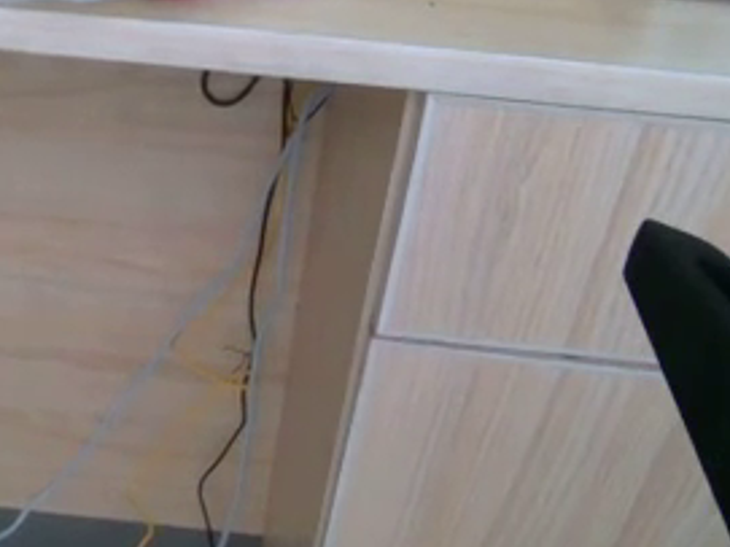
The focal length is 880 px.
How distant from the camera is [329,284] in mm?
578

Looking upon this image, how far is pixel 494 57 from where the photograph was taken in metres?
0.345

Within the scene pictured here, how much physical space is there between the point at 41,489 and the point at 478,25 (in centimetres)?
99.3

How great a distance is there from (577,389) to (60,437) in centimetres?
81.4

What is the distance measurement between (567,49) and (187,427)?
0.840 metres

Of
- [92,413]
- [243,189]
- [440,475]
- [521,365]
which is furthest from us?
[92,413]

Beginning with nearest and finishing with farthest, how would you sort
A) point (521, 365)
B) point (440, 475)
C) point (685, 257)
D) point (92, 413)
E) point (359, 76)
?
point (685, 257), point (359, 76), point (521, 365), point (440, 475), point (92, 413)

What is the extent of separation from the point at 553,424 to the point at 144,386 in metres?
0.686

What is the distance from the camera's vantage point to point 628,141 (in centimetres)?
37.2

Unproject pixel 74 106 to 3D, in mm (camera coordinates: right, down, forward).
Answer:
(-287, -164, 828)

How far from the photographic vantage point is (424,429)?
474 mm

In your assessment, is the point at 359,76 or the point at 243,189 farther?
the point at 243,189

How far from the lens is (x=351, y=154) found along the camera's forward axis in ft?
1.743

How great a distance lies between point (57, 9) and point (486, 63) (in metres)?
0.166

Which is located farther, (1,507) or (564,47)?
(1,507)

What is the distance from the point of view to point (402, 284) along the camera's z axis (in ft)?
1.353

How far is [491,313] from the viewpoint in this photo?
1.395ft

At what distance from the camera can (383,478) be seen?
498 millimetres

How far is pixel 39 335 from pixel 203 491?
0.312m

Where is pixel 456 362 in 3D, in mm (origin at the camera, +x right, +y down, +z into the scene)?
(43, 45, 444)

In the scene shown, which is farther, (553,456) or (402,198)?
(553,456)

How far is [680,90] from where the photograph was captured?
0.358 metres

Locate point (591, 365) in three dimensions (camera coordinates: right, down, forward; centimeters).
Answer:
(10.8, 4.6, 44.9)
